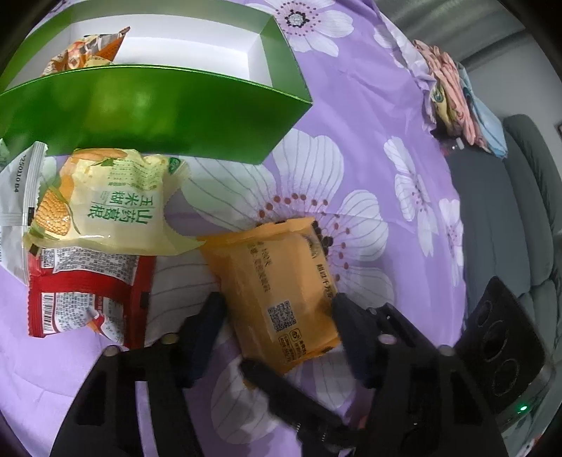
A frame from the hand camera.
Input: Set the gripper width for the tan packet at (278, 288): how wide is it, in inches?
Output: About 2.4 in
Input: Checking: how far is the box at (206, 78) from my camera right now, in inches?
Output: About 3.0 in
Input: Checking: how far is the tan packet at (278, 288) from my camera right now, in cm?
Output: About 11.0 cm
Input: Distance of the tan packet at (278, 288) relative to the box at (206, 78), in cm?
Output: About 11.1 cm
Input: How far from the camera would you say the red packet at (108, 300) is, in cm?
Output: About 7.4 cm
